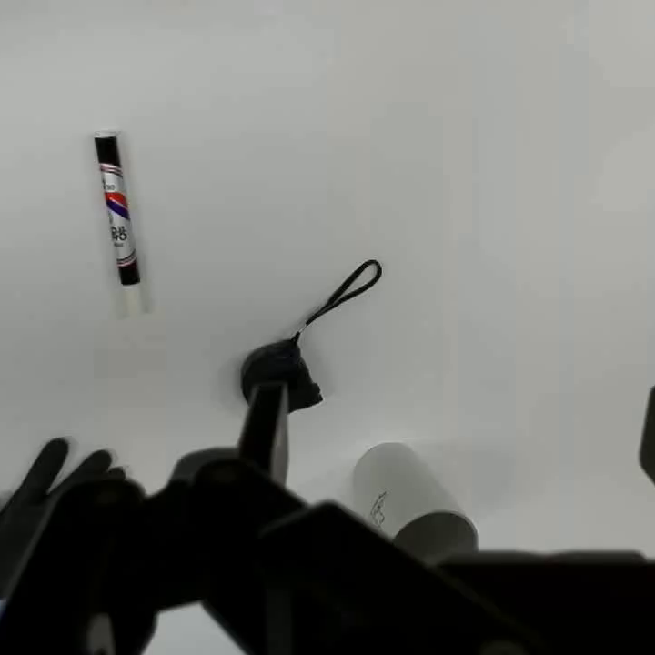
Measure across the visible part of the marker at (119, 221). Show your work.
Actual span ~ 14.5 cm
Endpoints: (104, 132), (135, 313)
Span in pixels = sqrt((135 - 104)**2 + (313 - 132)**2) = 184 px
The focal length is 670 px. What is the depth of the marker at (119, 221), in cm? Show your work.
Distance from the camera = focal length * actual span / span in pixels = 670 * 14.5 / 184 = 52.8 cm
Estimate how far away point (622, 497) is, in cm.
77.0
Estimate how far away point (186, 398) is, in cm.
59.4
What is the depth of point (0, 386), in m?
0.549
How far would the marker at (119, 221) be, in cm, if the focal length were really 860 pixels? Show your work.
Distance from the camera = focal length * actual span / span in pixels = 860 * 14.5 / 184 = 67.8 cm
